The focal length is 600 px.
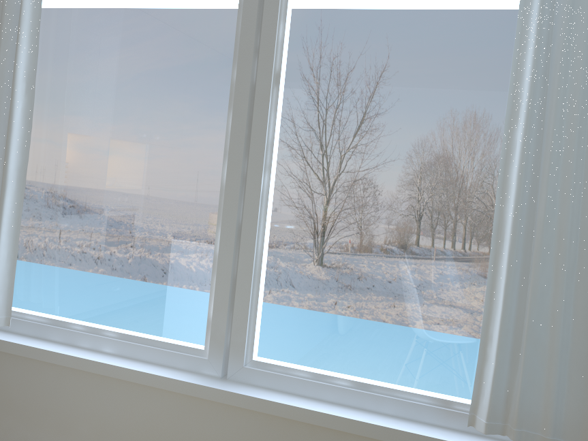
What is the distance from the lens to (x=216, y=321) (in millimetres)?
2417

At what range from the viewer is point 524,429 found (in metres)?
1.91

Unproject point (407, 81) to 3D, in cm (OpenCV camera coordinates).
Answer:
(42, -51, 219)

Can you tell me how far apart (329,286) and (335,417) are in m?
0.46

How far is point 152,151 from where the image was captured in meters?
2.52

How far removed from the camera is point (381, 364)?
226 centimetres

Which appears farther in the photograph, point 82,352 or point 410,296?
point 82,352

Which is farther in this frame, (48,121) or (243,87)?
(48,121)

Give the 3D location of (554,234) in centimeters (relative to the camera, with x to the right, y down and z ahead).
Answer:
(81, 4, 189)

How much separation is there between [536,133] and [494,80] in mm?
275

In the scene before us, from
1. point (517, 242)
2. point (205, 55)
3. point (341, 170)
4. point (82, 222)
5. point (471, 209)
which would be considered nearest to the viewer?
point (517, 242)

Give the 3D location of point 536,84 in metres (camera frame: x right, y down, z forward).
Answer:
(0.77, -0.44, 1.91)

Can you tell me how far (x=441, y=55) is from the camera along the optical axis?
2145 millimetres

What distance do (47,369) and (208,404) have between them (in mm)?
758

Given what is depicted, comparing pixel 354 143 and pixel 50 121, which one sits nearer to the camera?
pixel 354 143

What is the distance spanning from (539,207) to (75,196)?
74.3 inches

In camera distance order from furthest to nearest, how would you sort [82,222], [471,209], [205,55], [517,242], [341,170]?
[82,222] → [205,55] → [341,170] → [471,209] → [517,242]

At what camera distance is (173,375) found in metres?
2.40

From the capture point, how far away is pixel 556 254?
188cm

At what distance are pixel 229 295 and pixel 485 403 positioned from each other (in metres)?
1.00

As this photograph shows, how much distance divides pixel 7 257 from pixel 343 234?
1443 mm

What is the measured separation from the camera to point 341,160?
227cm

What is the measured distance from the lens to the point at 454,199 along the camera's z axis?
215cm
